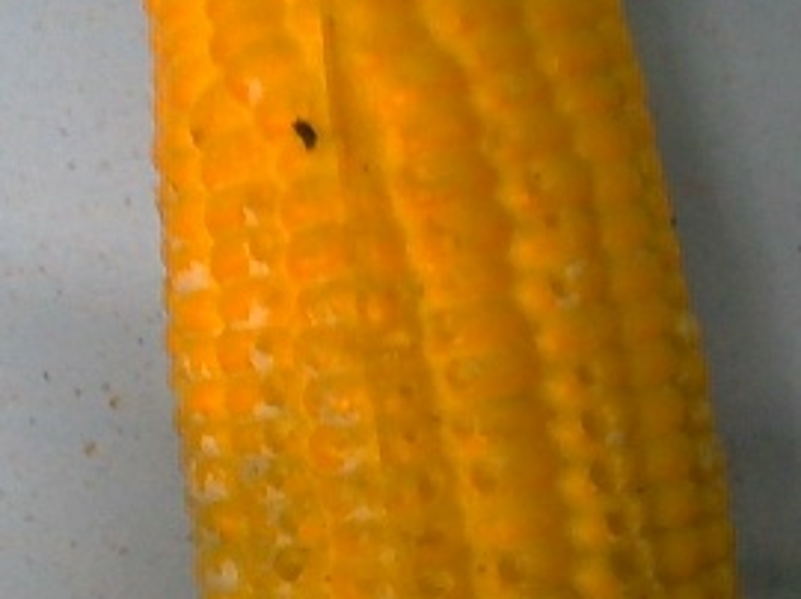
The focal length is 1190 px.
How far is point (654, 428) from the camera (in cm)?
9.5
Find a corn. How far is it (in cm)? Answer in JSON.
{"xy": [455, 461], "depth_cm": 8.9}
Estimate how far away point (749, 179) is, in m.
0.13
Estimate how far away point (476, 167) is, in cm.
9.1
